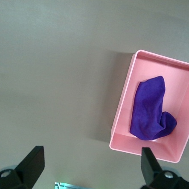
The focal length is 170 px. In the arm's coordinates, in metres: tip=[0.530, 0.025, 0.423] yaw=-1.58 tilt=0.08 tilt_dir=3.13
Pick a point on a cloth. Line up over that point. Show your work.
Cloth: pixel (149, 111)
Spot straight below the gripper: (101, 83)
Error right in the picture ≈ 0.166 m
Error up in the picture ≈ -0.096 m
Picture right, in the arm's axes = (cos(yaw), sin(yaw)) = (cos(-1.58), sin(-1.58)) = (-0.009, -1.000)
Picture up, in the arm's axes = (-sin(yaw), cos(yaw)) = (1.000, -0.009)
Move = error right × picture right + error up × picture up = 0.166 × (-0.009, -1.000) + (-0.096) × (1.000, -0.009) = (-0.097, -0.165) m
Goal = tip + move = (0.530, 0.025) + (-0.097, -0.165) = (0.433, -0.140) m
Length of the move = √((-0.097)² + (-0.165)²) = 0.191 m
Lined up to begin with (within 0.02 m)? 0.191 ≥ 0.02, so no
